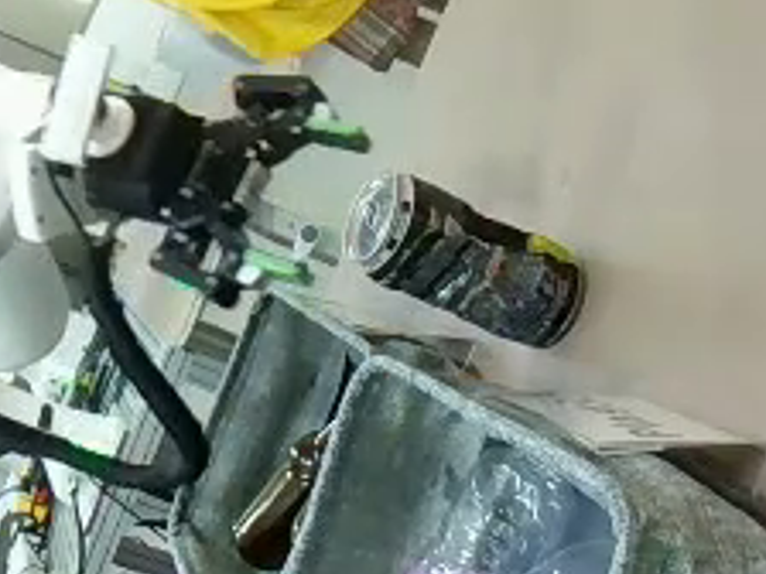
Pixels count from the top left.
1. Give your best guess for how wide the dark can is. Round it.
The real width of the dark can is roughly 0.05 metres.
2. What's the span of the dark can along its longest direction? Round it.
Physically, the dark can is about 0.13 metres in length.
